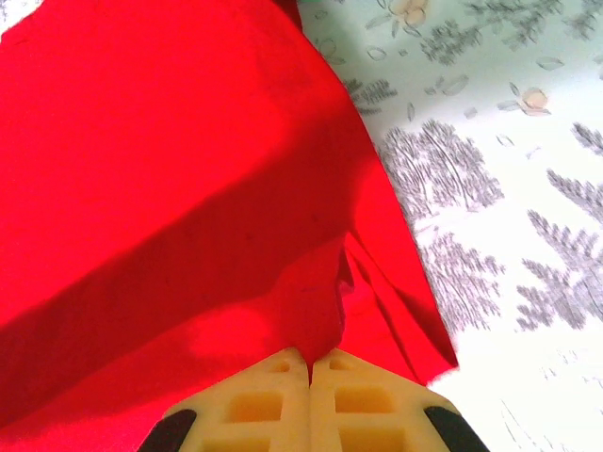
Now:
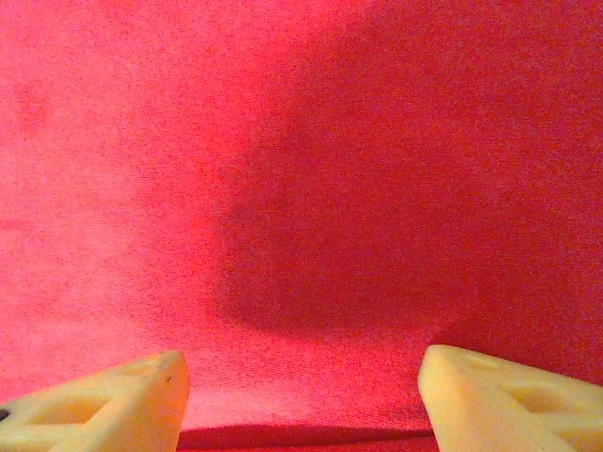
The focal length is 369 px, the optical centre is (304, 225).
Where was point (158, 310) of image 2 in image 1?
out of view
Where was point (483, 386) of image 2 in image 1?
on the gripper
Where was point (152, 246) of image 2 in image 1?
out of view
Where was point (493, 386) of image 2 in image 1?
on the gripper
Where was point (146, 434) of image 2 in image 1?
on the gripper
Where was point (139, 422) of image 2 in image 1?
on the gripper
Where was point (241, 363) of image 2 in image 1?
out of view
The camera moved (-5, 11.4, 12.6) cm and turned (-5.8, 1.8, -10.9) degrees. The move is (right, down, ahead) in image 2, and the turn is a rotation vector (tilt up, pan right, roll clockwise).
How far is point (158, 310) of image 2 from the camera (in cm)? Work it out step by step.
In image 1: out of view, so can't triangulate
Depth ≈ 11.7 cm
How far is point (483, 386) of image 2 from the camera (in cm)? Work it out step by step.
In image 1: it moves with the camera, so can't triangulate
Depth ≈ 7.0 cm
